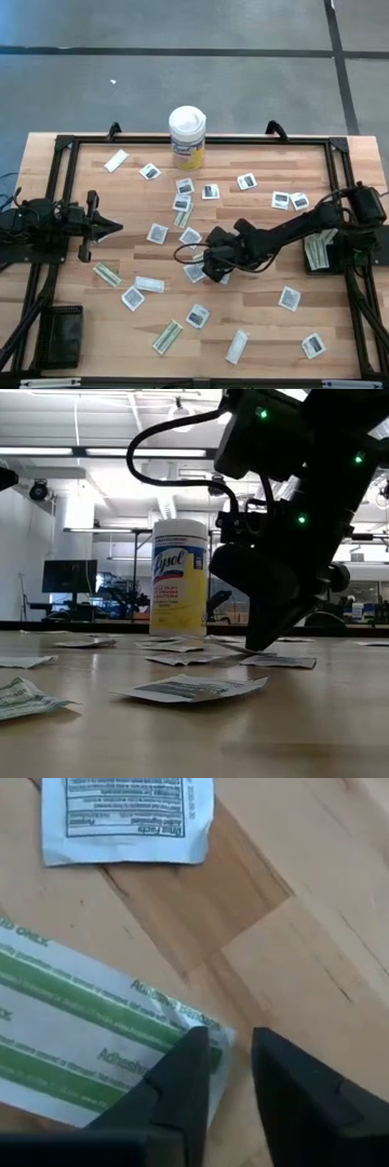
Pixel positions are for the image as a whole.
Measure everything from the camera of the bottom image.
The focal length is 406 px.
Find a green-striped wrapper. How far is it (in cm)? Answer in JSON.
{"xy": [28, 1003], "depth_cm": 10.7}
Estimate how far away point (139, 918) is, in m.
0.116
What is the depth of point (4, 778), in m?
0.119
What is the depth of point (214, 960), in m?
0.117
